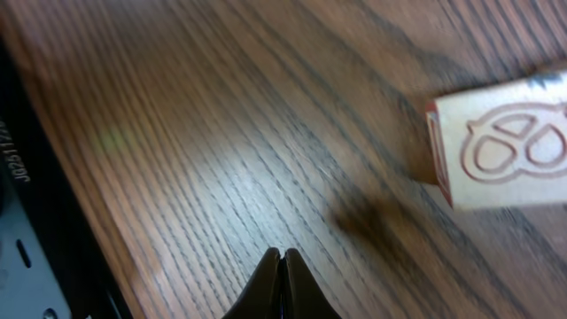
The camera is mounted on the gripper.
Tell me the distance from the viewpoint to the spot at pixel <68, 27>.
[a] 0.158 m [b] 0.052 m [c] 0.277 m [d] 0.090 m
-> [a]
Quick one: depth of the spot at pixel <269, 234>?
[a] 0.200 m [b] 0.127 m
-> [b]
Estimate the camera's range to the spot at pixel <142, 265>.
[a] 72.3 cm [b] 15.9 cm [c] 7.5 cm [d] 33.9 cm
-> [b]
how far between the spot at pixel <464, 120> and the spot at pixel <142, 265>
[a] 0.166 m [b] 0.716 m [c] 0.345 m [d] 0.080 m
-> [a]
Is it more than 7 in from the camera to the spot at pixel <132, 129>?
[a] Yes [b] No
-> [b]
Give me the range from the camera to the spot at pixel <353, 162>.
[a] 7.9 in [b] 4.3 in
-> [b]
